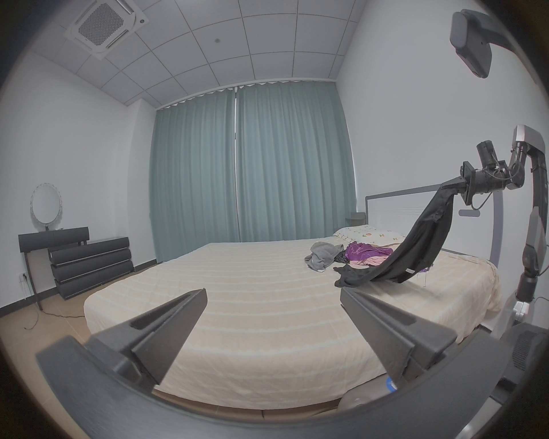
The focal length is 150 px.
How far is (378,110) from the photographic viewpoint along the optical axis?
1121mm

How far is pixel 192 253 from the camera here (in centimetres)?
124.6

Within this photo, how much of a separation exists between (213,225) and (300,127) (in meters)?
1.903

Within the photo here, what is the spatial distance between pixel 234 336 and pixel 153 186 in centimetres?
275.6

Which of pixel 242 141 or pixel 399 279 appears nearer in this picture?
pixel 399 279

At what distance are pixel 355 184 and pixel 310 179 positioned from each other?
679mm

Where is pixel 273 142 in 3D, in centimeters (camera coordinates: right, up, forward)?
(-0.8, 109.3, 195.1)

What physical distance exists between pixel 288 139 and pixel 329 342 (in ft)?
7.206

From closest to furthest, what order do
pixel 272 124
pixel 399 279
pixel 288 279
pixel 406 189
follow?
pixel 399 279 → pixel 288 279 → pixel 406 189 → pixel 272 124

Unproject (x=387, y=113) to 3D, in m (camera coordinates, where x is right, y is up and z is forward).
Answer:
(1.087, 1.023, 1.005)

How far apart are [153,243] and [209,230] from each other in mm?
1204

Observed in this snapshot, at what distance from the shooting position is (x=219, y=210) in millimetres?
2029

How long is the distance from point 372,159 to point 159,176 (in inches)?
122.68

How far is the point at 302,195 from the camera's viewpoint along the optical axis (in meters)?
1.980

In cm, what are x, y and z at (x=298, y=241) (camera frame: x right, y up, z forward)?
(26.9, -23.9, 159.8)

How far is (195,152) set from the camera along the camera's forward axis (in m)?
2.002

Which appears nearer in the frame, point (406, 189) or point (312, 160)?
point (406, 189)

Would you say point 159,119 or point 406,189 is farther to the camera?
point 159,119

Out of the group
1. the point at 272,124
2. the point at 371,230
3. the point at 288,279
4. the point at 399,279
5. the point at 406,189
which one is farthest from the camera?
the point at 272,124

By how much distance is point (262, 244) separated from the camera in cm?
154.9

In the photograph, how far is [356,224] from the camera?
1.816m

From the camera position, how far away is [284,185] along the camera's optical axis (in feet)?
6.496

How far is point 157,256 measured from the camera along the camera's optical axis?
2140 mm
